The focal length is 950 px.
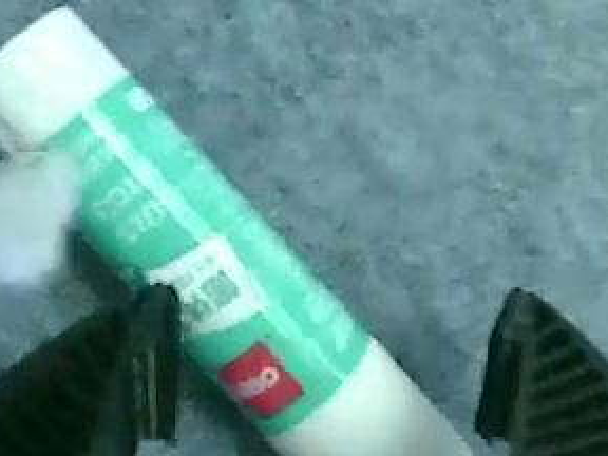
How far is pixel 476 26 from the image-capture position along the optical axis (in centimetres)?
12.7

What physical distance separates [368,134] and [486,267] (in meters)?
0.025

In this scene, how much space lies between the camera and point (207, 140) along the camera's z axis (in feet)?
0.425

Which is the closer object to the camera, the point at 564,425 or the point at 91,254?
the point at 564,425

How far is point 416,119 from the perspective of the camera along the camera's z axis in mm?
130

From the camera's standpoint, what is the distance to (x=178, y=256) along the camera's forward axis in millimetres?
116

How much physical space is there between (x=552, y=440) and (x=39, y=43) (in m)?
0.073

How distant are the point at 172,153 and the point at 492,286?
0.050 meters

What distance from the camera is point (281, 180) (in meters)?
0.131

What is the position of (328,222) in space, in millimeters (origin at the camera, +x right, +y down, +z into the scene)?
(3, -1, 133)

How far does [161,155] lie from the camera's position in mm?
117

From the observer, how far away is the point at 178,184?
11.6 centimetres

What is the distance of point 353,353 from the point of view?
0.410 ft

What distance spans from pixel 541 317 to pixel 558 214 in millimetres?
22

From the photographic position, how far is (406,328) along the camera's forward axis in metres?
0.138

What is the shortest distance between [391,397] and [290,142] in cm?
3.6

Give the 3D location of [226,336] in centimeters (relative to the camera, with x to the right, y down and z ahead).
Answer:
(-1.0, 1.3, 11.9)

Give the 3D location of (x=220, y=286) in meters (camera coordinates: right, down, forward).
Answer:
(-0.010, 0.007, 0.117)

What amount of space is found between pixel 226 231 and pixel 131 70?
0.028m

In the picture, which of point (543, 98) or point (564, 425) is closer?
point (564, 425)
